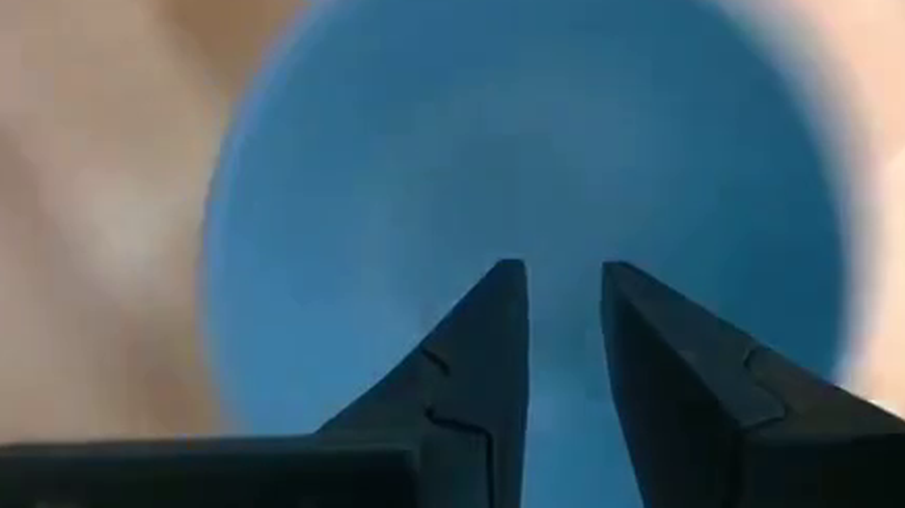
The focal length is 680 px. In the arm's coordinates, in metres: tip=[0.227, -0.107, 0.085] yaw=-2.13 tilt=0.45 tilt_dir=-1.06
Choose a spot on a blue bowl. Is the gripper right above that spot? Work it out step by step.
Blue bowl: pixel (503, 154)
Where the gripper would land: (480, 247)
Gap right in the image ~ 0.006 m
Gap up in the image ~ 0.028 m
Image right, in the arm's axes = (cos(yaw), sin(yaw)) = (cos(-2.13), sin(-2.13)) = (-0.531, -0.848)
Image up, in the arm's axes = (-sin(yaw), cos(yaw)) = (0.848, -0.531)
Move = gap right * image right + gap up * image up = 0.006 * (-0.531, -0.848) + 0.028 * (0.848, -0.531) = (0.021, -0.020) m
New position = tip + move = (0.227, -0.107) + (0.021, -0.020) = (0.248, -0.127) m
Length of the move = sqrt(0.021**2 + (-0.020)**2) = 0.029 m
Lined up (within 0.02 m)? 0.029 >= 0.02, so no
